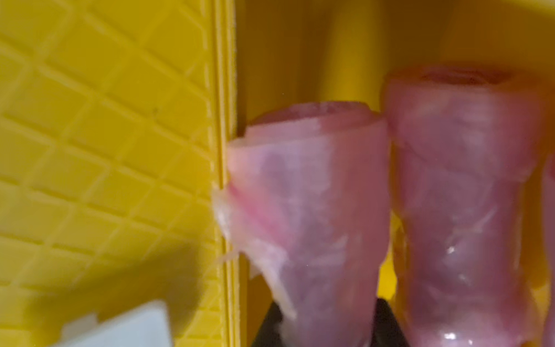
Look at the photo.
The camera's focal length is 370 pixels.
is pixel (413, 326) more distant from the lens than pixel (179, 64)
Answer:
Yes
is pixel (160, 324) more distant from the lens than the pink roll seen at (314, 219)
Answer:
Yes
is pixel (381, 292) more distant from the lens than pixel (173, 121)
Answer:
Yes
Find the distance between pixel (41, 332) and the camera. A rough figure will do.
Answer:
9cm
How far away from the viewer does pixel (278, 320) sit? A rough figure will do.
Answer:
9cm
